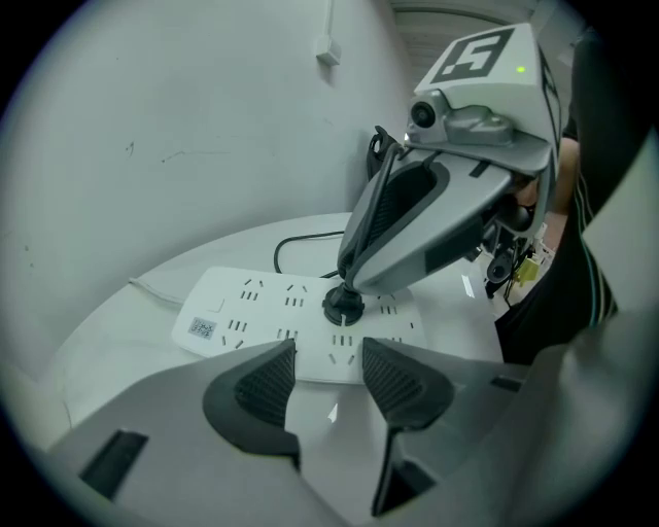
> is point (x=222, y=146) more distant from the lens than the round black plug at (x=342, y=306)
(Y/N)
Y
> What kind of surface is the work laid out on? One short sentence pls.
It's a smooth white tabletop with a curved edge, next to a plain pale wall.
> How far into the scene is point (x=215, y=247), counting from the camera? Give it in centimetres.
26.7cm or so.
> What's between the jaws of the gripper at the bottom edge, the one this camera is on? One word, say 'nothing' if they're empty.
Nothing
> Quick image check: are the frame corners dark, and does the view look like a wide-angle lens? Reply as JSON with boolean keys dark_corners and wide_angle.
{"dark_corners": true, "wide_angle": true}
> I want to know how far point (x=303, y=356) is from the camera. Give it in centimetres.
10.0cm or so.
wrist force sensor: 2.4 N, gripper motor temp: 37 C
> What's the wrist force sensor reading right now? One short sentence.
The wrist force sensor reads 2.4 N.
> What distance separates point (x=197, y=241) from the camera? Give it in centimetres.
About 27.3cm from the camera.
